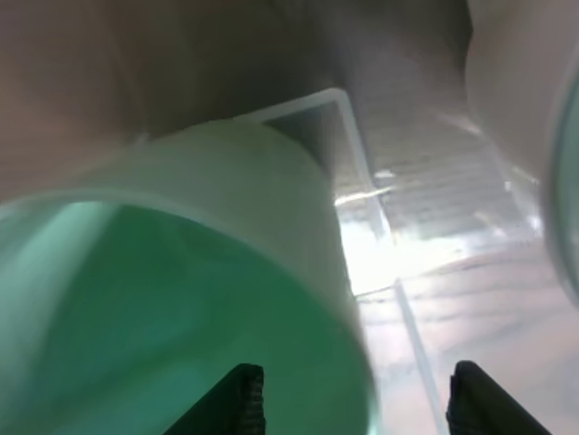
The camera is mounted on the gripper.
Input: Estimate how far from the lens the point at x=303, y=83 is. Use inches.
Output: 6in
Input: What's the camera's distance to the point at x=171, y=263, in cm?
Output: 17cm
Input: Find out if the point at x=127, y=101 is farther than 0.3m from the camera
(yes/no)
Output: no
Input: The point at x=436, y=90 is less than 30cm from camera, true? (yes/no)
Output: yes
